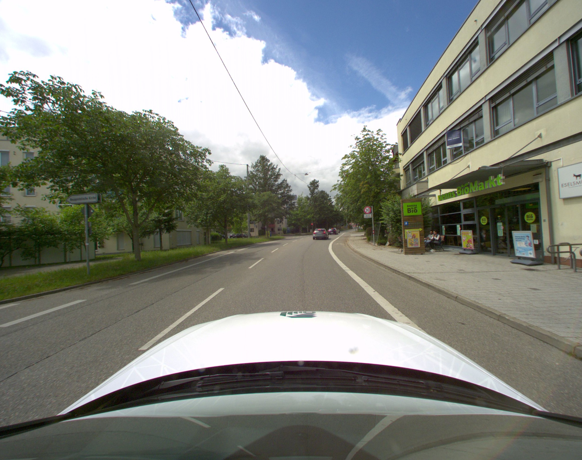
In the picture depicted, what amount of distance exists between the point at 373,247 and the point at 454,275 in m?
9.91

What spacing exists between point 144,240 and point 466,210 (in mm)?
30523

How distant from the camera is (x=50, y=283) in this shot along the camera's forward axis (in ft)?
22.7

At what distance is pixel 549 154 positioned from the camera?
24.2 feet

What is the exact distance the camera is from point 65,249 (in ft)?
51.2

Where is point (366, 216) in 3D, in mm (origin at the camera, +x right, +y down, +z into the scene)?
(5754, -984, 17498)

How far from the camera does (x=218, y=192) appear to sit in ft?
75.3

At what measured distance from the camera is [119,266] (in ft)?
33.0

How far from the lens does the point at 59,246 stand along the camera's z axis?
1539 centimetres

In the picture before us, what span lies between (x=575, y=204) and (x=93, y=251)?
27142mm

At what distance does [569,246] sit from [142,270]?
51.7 ft

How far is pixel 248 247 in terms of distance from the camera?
21241mm

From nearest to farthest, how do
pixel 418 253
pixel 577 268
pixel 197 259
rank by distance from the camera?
pixel 577 268, pixel 418 253, pixel 197 259

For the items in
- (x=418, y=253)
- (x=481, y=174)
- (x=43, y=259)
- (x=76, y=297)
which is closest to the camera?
(x=76, y=297)

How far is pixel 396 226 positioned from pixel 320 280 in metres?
10.6

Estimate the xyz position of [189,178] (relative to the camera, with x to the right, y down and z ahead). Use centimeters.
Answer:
(-657, -310, 1352)

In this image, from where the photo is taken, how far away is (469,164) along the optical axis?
1113cm

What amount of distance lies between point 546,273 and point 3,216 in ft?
91.4

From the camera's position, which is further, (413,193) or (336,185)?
(336,185)

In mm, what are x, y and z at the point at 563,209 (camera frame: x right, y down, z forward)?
(8684, -618, 7055)

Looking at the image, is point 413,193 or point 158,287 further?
point 413,193

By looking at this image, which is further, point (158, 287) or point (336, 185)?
point (336, 185)

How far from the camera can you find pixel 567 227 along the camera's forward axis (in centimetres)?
697
